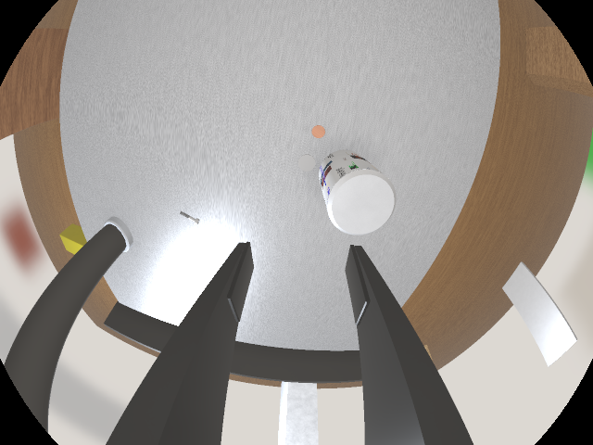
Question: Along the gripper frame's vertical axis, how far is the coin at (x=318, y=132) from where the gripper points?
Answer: Up: 0.042 m

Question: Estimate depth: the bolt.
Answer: 0.322 m

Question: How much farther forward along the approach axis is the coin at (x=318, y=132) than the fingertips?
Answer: 0.203 m

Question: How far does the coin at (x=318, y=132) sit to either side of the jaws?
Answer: Right: 0.021 m

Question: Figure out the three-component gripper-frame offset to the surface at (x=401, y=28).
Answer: Right: 0.142 m, up: 0.221 m and forward: 0.209 m

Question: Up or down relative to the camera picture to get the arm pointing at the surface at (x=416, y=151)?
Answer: Up

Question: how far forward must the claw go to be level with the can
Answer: 0.095 m

